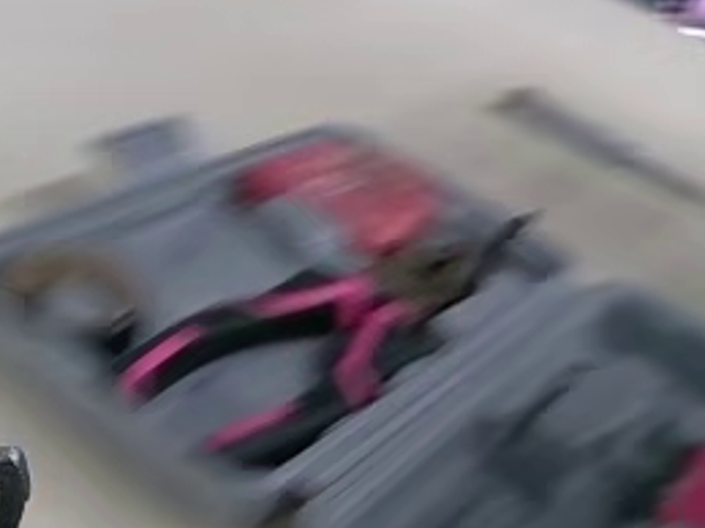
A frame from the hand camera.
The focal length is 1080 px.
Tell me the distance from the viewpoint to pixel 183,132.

About 363 millimeters.

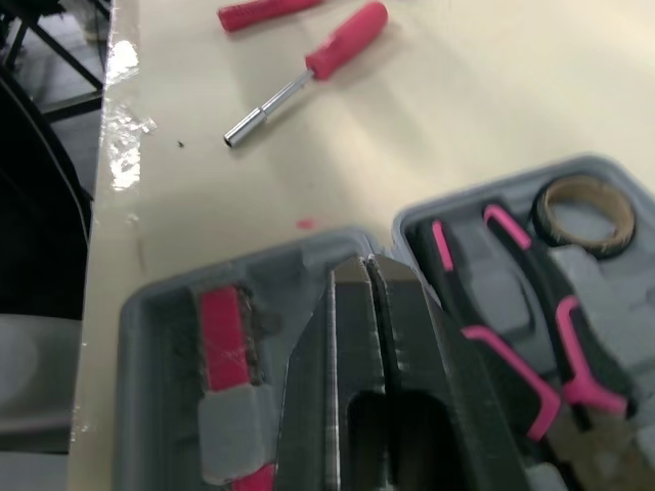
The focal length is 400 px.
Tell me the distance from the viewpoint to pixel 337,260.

About 179 millimeters.

